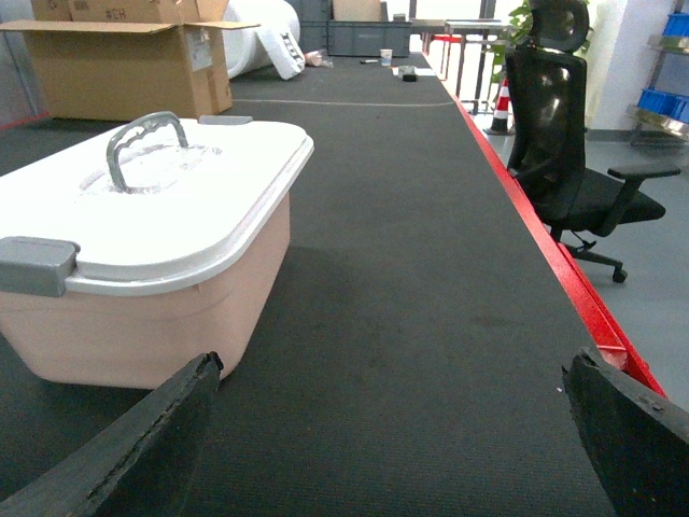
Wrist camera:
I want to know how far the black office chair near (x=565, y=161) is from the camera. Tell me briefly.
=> Estimated at 153.9 centimetres.
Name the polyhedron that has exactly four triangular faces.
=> A tetrahedron
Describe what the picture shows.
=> A long dark work surface with red edging holds a pinkish container with a white handled lid, with cardboard boxes and a white roll farther back, a black office chair to the right, and two dark gripper fingers in the foreground.
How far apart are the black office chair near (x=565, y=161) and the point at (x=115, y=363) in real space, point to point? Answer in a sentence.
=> It comes to 160.6 centimetres.
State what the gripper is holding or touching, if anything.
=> The gripper isn't holding anything; its jaws are open over the dark surface.
